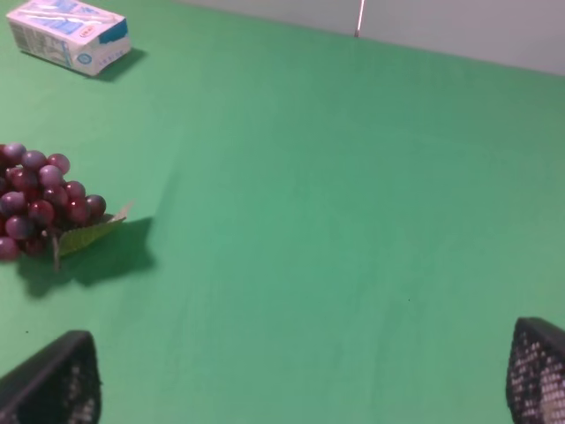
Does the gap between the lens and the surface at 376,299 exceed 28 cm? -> yes
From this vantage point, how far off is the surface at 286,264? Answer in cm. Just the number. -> 42.9
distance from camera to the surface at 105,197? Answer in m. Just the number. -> 0.468
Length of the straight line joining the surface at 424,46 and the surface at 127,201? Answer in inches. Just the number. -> 15.3
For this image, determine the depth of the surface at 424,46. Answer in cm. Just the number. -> 62.7
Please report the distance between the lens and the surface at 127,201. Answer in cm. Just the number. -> 46.7
